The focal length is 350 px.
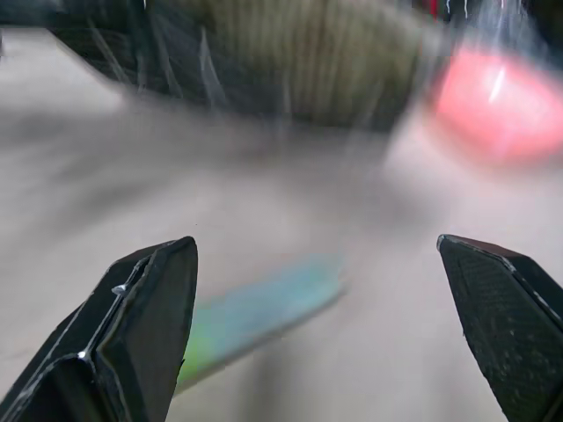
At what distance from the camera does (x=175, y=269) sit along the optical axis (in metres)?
0.082

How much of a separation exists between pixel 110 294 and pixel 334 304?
13.4 centimetres

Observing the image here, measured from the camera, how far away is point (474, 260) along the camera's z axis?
0.272 feet

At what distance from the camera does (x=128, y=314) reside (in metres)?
0.061

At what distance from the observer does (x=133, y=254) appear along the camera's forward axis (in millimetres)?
80

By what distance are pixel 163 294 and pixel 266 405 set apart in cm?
9.8

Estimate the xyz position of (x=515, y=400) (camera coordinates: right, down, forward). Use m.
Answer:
(0.048, 0.038, 0.069)

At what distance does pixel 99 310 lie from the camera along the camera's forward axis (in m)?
0.061

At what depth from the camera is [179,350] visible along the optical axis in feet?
0.267

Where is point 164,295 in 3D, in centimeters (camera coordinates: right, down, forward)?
(-2.4, 1.8, 7.4)

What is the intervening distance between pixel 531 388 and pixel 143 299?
0.246 ft

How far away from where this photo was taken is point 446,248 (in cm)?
9.6

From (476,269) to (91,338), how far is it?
8.3 centimetres

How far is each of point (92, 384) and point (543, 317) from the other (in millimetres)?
78

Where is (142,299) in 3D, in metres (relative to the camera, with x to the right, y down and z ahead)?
(-0.025, 0.017, 0.065)

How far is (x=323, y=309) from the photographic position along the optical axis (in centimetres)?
17.7

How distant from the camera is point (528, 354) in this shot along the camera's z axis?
0.212 ft
